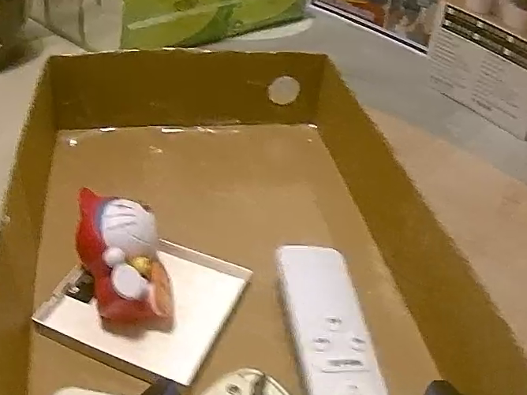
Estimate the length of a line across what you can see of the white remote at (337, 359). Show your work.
Real size ≈ 3.8 cm
Edges: (299, 370), (374, 350)
Size in the image = √((374 − 299)² + (370 − 350)²) = 78 px
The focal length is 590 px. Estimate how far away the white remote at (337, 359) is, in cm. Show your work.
Depth = focal length × real size ÷ size in the image = 590 × 3.8 ÷ 78 = 28.7 cm
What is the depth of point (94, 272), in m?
0.27
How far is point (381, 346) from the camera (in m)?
0.31
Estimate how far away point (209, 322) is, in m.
0.30
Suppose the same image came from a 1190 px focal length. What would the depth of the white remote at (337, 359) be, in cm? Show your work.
Depth = focal length × real size ÷ size in the image = 1190 × 3.8 ÷ 78 = 58.0 cm
